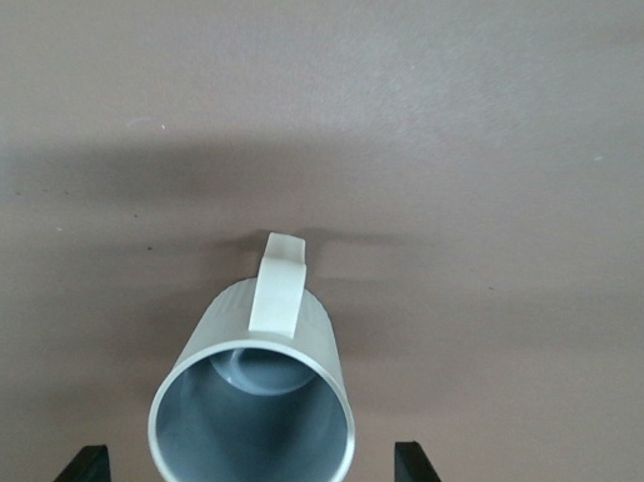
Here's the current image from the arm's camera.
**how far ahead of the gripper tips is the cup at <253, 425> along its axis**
91 mm

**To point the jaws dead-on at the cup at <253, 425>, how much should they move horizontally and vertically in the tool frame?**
6 mm left, 32 mm down

